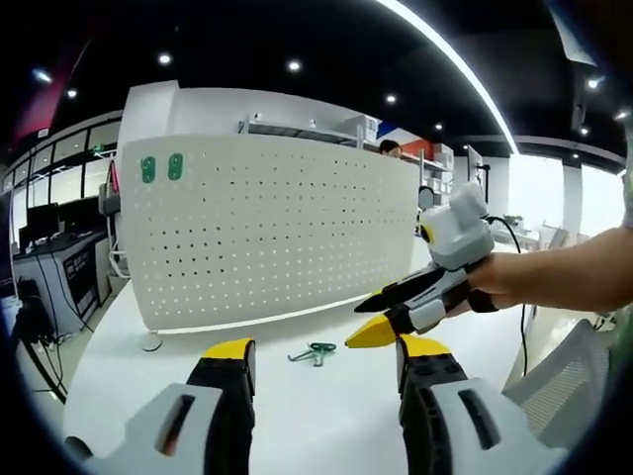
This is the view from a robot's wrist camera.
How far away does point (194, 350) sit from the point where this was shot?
28.6 centimeters
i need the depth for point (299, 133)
236.1 centimeters
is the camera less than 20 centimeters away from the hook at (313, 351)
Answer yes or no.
no
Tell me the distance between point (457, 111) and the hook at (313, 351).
436.7 centimeters
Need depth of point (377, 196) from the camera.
48.4 centimeters
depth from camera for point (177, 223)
29.2 centimeters
